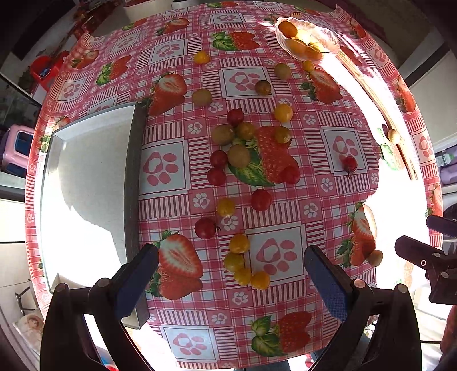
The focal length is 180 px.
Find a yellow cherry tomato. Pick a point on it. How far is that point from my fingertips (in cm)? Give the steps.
Where the fingertips would meet: at (229, 240), depth ≈ 13.1 cm
Yellow cherry tomato: at (238, 245), depth ≈ 16.5 cm
Ahead = object depth − fingertip depth = 16.5 − 13.1 = 3.4 cm
Right of the fingertips ≈ 0.9 cm
Down from the fingertips ≈ 1.4 cm
Total distance = √(ahead² + right² + down²) = √(3.4² + 0.9² + 1.4²) = 3.8 cm
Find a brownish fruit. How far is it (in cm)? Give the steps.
Pixel: (238, 155)
Edges: (236, 144), (241, 168)
Apparent size = √((241 − 236)² + (168 − 144)²) = 25 px
True size ≈ 2.5 cm
Depth = focal length × true size ÷ apparent size = 180 × 2.5 ÷ 25 = 18.0 cm
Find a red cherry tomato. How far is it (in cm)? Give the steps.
Pixel: (260, 199)
Edges: (261, 189), (261, 211)
Apparent size = 211 − 189 = 22 px
True size ≈ 2.3 cm
Depth = focal length × true size ÷ apparent size = 180 × 2.3 ÷ 22 = 18.8 cm
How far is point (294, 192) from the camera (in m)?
0.180
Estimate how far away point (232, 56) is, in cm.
21.2
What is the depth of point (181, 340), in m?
0.153
